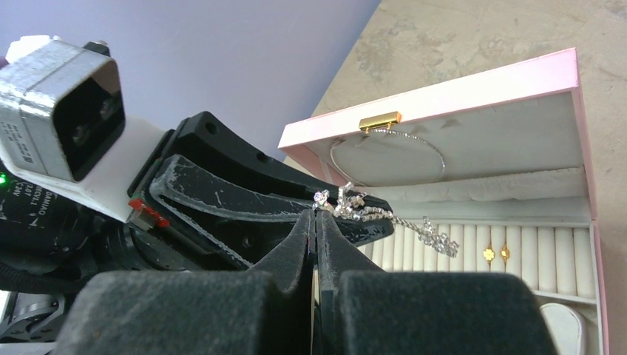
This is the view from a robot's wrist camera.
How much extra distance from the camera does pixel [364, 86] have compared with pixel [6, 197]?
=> About 44.3 centimeters further away.
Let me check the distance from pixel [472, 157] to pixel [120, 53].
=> I'd say 49.8 centimeters.
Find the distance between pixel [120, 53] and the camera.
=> Roughly 46.9 centimeters.
